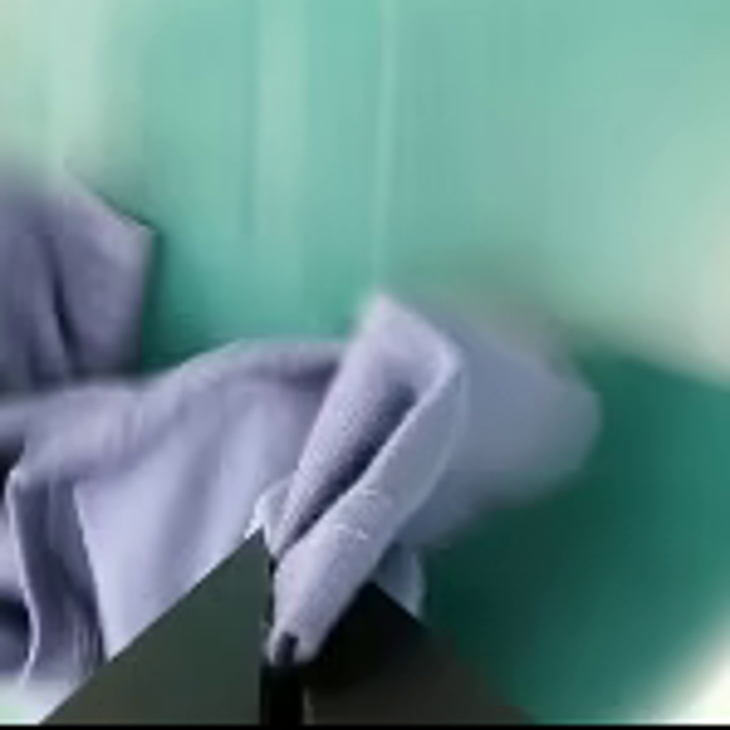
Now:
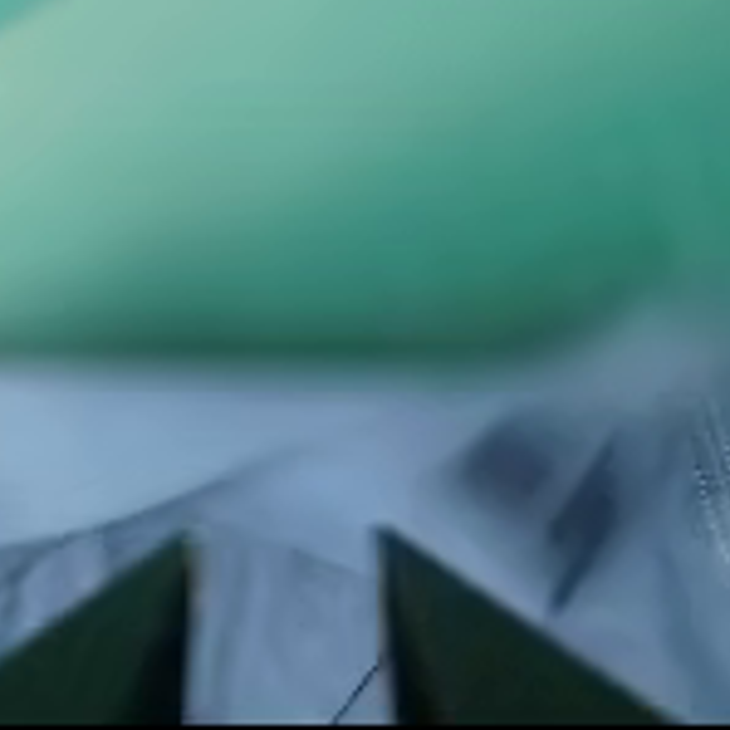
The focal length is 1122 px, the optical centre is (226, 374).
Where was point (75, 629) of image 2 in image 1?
on the gripper
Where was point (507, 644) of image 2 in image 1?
on the gripper
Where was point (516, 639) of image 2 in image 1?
on the gripper
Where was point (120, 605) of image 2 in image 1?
on the gripper
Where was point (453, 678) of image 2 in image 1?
on the gripper
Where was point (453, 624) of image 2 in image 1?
on the gripper
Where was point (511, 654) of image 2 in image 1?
on the gripper
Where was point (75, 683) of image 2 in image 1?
on the gripper
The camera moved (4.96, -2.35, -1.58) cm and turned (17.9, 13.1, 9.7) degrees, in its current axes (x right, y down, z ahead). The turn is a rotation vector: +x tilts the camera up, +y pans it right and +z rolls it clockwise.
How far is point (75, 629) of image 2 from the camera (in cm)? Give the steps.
In image 1: it moves with the camera, so can't triangulate
Depth ≈ 15.0 cm
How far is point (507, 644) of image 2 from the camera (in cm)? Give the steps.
In image 1: it moves with the camera, so can't triangulate
Depth ≈ 14.7 cm
